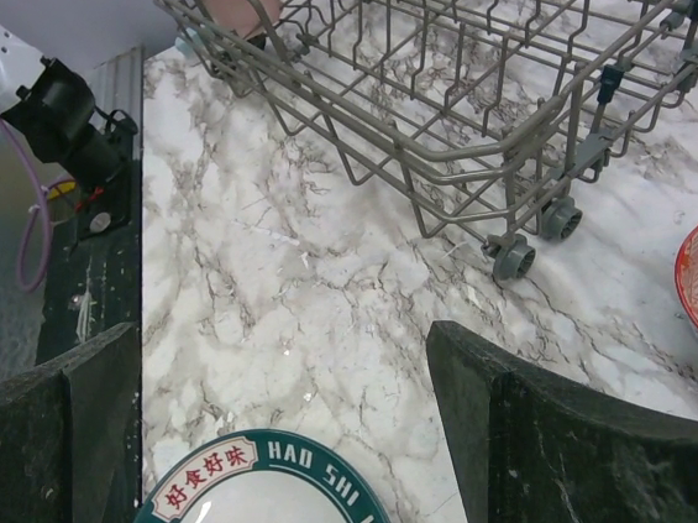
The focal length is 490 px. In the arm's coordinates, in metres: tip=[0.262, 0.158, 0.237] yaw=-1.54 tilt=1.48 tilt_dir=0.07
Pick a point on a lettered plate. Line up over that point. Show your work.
Lettered plate: at (263, 496)
Going straight down, the gripper lands at: (403, 473)
Gap right in the image ≈ -0.097 m
Gap up in the image ≈ -0.010 m
Image right, in the arm's axes = (cos(yaw), sin(yaw)) = (cos(-1.54), sin(-1.54)) = (0.031, -1.000)
Image up, in the arm's axes = (-sin(yaw), cos(yaw)) = (1.000, 0.031)
Move = gap right * image right + gap up * image up = -0.097 * (0.031, -1.000) + (-0.010) * (1.000, 0.031) = (-0.013, 0.097) m
New position = tip + move = (0.262, 0.158) + (-0.013, 0.097) = (0.249, 0.255) m
Distance to move = sqrt((-0.013)^2 + 0.097^2) = 0.098 m
Lined up before the move (within 0.02 m)? 0.098 >= 0.02, so no
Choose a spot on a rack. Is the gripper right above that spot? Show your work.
Rack: at (481, 89)
Going straight down, the gripper lands at: (403, 473)
Gap right in the image ≈ 0.123 m
Gap up in the image ≈ 0.347 m
Image right, in the arm's axes = (cos(yaw), sin(yaw)) = (cos(-1.54), sin(-1.54)) = (0.031, -1.000)
Image up, in the arm's axes = (-sin(yaw), cos(yaw)) = (1.000, 0.031)
Move = gap right * image right + gap up * image up = 0.123 * (0.031, -1.000) + 0.347 * (1.000, 0.031) = (0.351, -0.112) m
New position = tip + move = (0.262, 0.158) + (0.351, -0.112) = (0.613, 0.046) m
Distance to move = sqrt(0.351^2 + (-0.112)^2) = 0.368 m
Lined up (within 0.02 m)? 0.368 >= 0.02, so no
